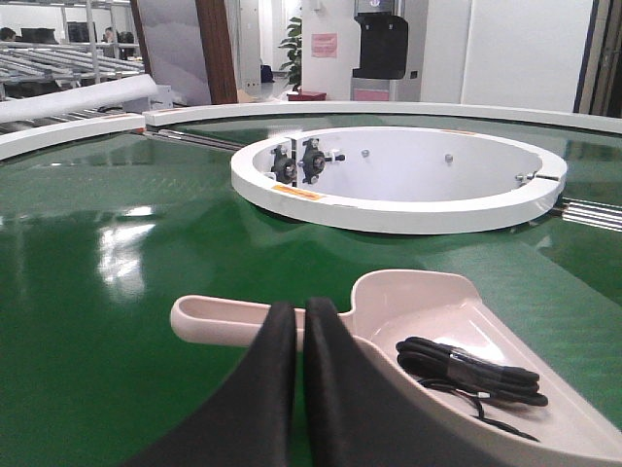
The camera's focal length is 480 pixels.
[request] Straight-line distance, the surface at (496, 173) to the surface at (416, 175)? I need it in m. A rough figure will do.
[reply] ~0.19 m
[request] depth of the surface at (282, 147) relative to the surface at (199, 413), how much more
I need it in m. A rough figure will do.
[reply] ~0.94 m
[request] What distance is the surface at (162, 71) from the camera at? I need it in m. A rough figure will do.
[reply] ~2.14 m
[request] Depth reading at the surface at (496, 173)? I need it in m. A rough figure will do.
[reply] ~1.01 m
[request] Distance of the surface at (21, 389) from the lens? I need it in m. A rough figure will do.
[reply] ~0.36 m
